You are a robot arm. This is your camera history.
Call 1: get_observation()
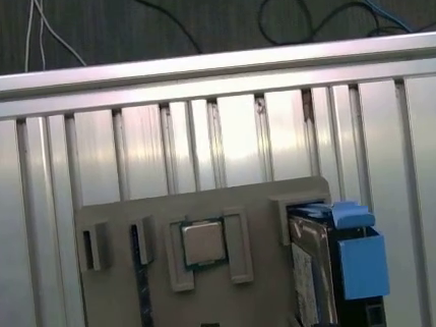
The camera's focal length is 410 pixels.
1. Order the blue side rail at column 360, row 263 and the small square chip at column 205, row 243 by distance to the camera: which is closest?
The blue side rail.
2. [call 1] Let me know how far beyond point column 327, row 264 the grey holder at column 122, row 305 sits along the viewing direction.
143mm.
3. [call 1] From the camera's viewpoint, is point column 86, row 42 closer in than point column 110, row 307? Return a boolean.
False
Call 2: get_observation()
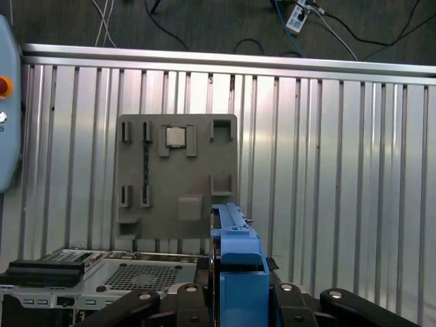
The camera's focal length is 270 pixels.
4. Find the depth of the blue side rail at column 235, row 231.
137mm.
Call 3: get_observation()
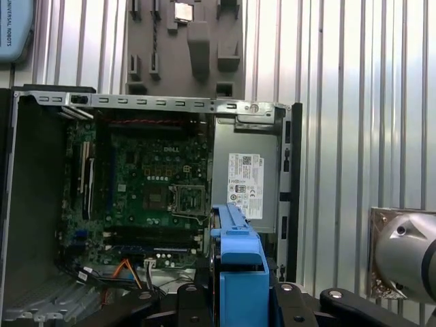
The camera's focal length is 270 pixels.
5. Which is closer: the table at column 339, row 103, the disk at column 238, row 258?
The disk.
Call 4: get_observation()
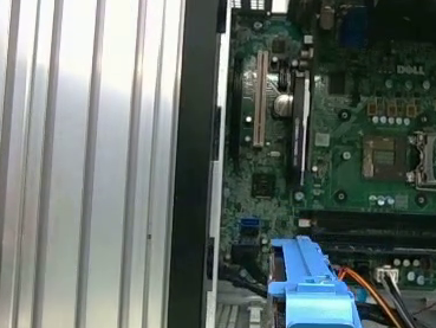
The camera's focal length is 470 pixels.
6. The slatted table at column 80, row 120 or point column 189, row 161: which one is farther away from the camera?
The slatted table at column 80, row 120.
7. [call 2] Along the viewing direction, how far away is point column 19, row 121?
447mm.
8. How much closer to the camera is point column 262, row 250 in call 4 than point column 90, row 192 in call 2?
64mm.
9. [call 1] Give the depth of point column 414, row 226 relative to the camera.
330mm.
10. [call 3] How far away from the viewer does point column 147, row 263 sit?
431mm.
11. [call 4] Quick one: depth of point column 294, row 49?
430mm.
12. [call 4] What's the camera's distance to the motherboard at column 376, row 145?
416mm.
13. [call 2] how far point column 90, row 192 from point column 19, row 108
181mm.
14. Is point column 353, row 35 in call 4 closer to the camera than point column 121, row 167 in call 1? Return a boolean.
False
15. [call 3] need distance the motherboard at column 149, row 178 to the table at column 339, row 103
368mm.
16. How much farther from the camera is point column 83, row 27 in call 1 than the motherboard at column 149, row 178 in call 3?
777mm.
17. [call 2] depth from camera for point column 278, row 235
482mm.
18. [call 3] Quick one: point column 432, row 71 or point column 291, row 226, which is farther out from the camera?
Point column 432, row 71.
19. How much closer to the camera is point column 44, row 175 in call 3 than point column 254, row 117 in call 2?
96mm.
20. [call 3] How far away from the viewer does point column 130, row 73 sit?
457mm.
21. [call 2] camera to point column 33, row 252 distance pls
471mm.
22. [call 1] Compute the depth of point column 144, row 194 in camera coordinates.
339mm.
